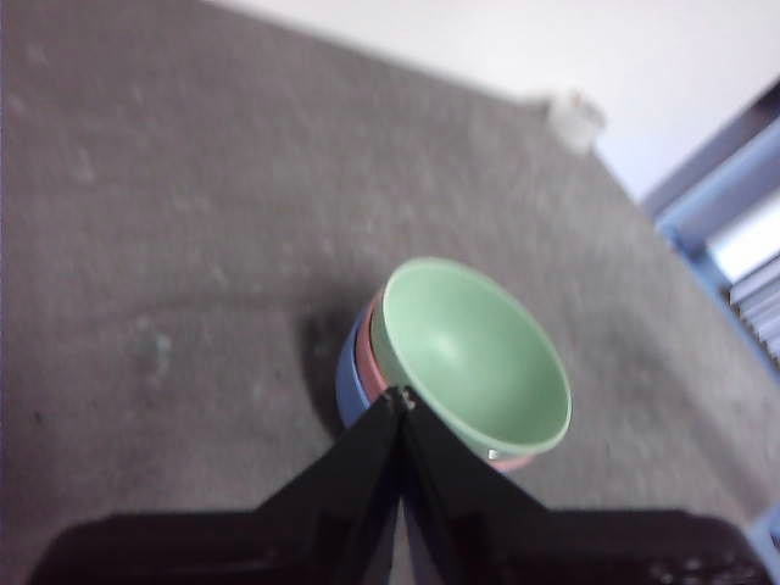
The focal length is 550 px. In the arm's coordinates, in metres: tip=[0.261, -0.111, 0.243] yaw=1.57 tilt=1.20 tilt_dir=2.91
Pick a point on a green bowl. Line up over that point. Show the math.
Green bowl: at (469, 354)
Spot straight below the gripper: below the image
Error right in the image ≈ 0.165 m
Error up in the image ≈ 0.200 m
Image right, in the arm's axes = (cos(yaw), sin(yaw)) = (cos(1.57), sin(1.57)) = (0.001, 1.000)
Image up, in the arm's axes = (-sin(yaw), cos(yaw)) = (-1.000, 0.001)
Move = error right · image right + error up · image up = 0.165 · (0.001, 1.000) + 0.200 · (-1.000, 0.001) = (-0.200, 0.165) m
Goal = tip + move = (0.261, -0.111) + (-0.200, 0.165) = (0.061, 0.054) m
Length of the move = √((-0.200)² + 0.165²) = 0.259 m
Already lined up (within 0.02 m)? 0.259 ≥ 0.02, so no
